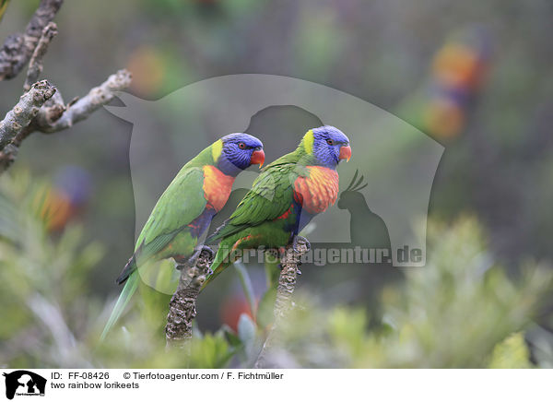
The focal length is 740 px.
1. Compute the real length of the perched parrot @ (188, 208). [m] Digits only.
0.262
2. How far does the bare tree branch @ (283, 295) lie from the point of view of this shot (m)? Digits only.
0.751
3. How far from the camera would you say the perched parrot @ (188, 208) is (m)? Digits only.
0.775
